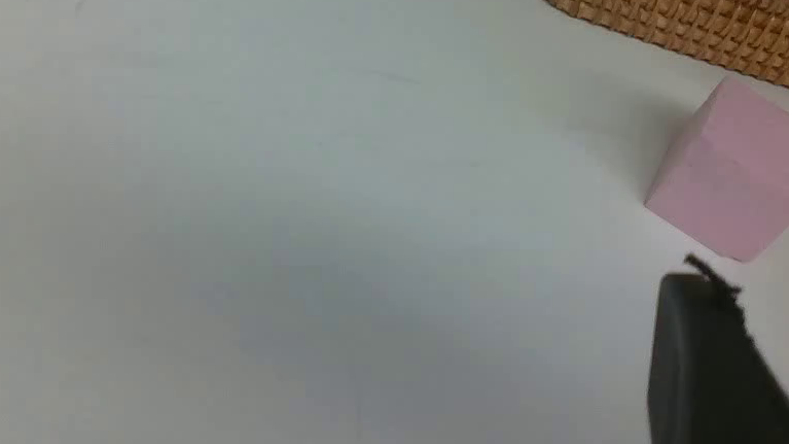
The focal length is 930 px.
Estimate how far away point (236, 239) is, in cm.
22.0
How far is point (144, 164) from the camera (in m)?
0.225
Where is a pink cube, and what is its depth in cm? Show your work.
Location: (737, 176)
Opposite edges: (697, 239), (781, 108)
Size in pixels = sqrt((781 - 697)^2 + (239 - 108)^2) = 156 px
Real size ≈ 4.6 cm
Depth = focal length * real size / size in pixels = 930 * 4.6 / 156 = 27.4 cm
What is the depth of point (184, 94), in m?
0.243
